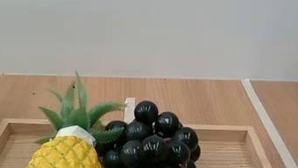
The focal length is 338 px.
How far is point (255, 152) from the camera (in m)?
0.320
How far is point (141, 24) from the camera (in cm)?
44.5
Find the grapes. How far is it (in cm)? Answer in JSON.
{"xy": [154, 155], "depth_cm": 24.0}
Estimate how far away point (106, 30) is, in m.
0.451
